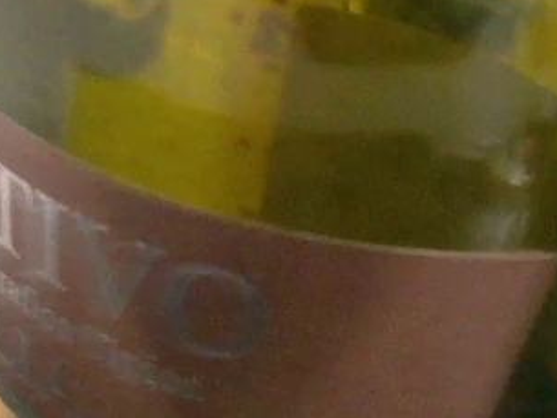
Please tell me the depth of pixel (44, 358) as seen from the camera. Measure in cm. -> 6.1 cm or so.
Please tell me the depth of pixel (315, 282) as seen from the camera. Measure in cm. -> 5.3 cm or so.
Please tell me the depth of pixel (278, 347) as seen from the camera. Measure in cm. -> 5.5 cm or so.
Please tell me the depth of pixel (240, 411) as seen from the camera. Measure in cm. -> 5.8 cm or so.
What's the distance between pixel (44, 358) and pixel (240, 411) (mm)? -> Around 16 mm, point to point.
